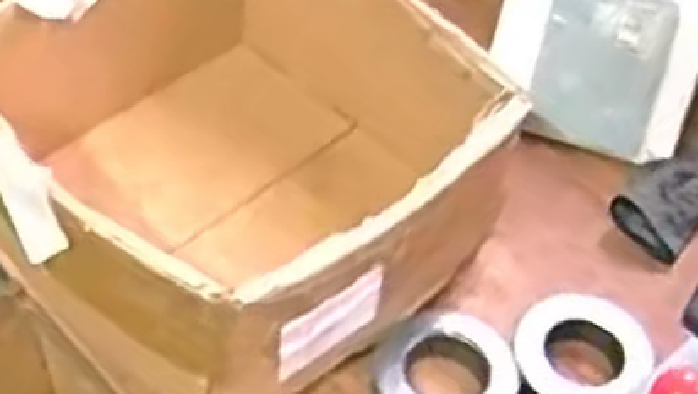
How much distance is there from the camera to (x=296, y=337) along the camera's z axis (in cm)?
89.7

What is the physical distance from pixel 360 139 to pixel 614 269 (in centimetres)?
23.9

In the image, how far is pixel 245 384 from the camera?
0.922m

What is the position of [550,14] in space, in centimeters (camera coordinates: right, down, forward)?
(17.2, -15.7, 113.9)

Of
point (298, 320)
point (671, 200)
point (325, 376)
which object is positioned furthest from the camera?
point (671, 200)

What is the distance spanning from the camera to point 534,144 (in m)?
1.154

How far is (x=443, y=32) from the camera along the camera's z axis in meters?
1.008

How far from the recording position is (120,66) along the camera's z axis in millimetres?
1099

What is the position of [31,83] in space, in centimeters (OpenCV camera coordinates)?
(-25.2, -9.0, 103.7)

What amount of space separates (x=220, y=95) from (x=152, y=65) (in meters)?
0.068

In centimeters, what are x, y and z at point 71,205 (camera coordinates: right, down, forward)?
(-18.2, 0.6, 85.8)

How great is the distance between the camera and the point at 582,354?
40.04 inches

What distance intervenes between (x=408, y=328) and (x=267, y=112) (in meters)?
0.256

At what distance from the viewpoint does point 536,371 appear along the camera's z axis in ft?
3.233

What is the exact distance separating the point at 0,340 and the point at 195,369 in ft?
0.750

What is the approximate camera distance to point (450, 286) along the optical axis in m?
1.056

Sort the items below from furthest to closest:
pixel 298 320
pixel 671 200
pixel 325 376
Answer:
pixel 671 200 > pixel 325 376 > pixel 298 320

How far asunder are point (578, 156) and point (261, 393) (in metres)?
0.391

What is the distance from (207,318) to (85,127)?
0.315 m

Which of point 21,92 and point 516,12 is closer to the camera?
point 21,92

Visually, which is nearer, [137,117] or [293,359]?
[293,359]

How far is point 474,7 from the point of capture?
134.4 cm
